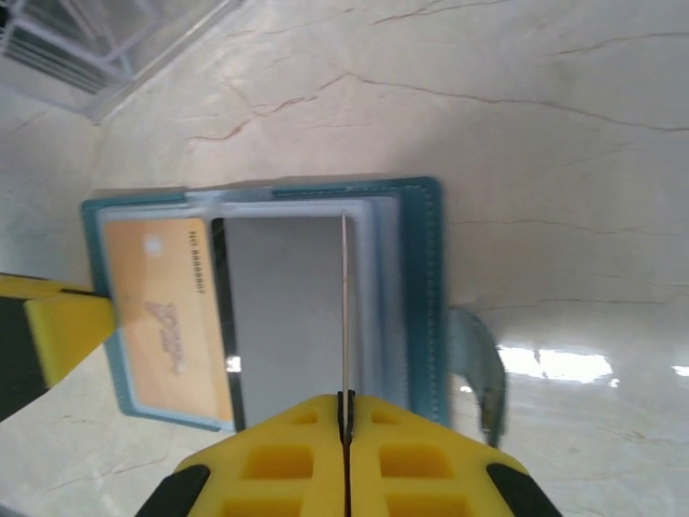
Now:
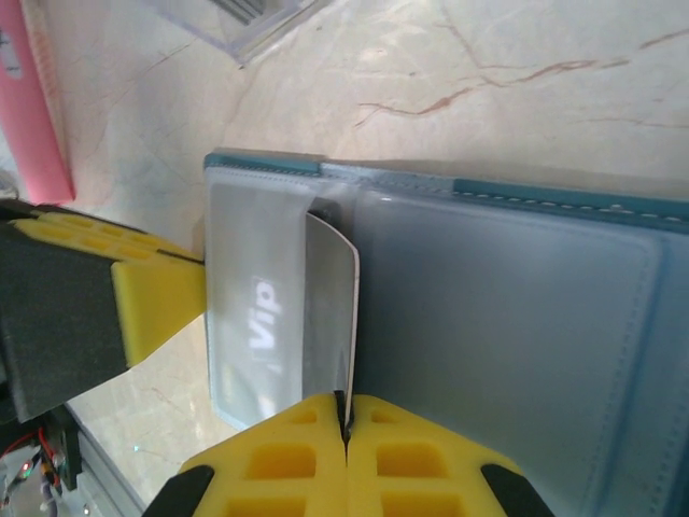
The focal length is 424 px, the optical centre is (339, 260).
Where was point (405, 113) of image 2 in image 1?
[217, 140]
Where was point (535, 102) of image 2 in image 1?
[283, 123]
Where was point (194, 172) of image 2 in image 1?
[70, 212]
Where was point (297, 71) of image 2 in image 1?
[140, 122]
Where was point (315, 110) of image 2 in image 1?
[159, 147]
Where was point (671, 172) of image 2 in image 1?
[349, 148]
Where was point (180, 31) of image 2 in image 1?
[35, 102]
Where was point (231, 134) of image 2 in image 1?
[98, 174]
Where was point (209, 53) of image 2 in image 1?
[66, 116]
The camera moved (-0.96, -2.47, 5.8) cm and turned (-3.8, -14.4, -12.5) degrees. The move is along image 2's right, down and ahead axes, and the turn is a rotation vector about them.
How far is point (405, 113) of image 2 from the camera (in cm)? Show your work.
Same point in image 1: (217, 140)
Lens distortion: small
With the camera's turn undone = (217, 140) rotated by (3.8, 14.4, 12.5) degrees = (356, 101)
Parallax in x = 356 - 405 = -49 px
Pixels from centre = 356 - 339 = 17 px
Depth = (focal length * move right - pixels from centre * move ahead) / parallax = (424 * (-0.96) - 17 * 5.8) / (-49) = (-407.04 - 98.6) / (-49) = -505.64 / (-49) = 10.3 cm
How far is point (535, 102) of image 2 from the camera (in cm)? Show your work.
Same point in image 1: (283, 123)
Lens distortion: small
With the camera's turn undone = (283, 123) rotated by (3.8, 14.4, 12.5) degrees = (425, 93)
Parallax in x = 425 - 535 = -110 px
Pixels from centre = 425 - 339 = 86 px
Depth = (focal length * move right - pixels from centre * move ahead) / parallax = (424 * (-0.96) - 86 * 5.8) / (-110) = (-407.04 - 498.8) / (-110) = -905.84 / (-110) = 8.2 cm
